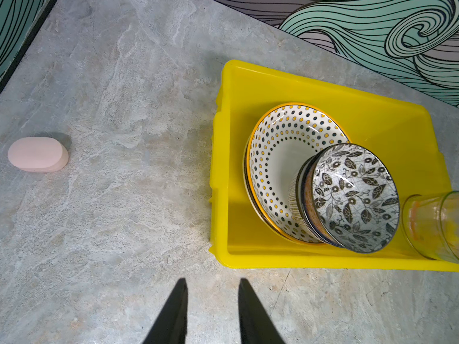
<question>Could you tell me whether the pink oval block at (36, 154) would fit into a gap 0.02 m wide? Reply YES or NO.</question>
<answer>NO</answer>
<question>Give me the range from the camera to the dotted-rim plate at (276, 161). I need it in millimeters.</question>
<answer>Around 318 mm</answer>
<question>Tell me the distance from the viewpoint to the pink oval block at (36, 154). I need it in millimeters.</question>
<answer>Around 252 mm</answer>
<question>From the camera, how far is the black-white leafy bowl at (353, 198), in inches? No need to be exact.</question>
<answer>Around 11 in</answer>
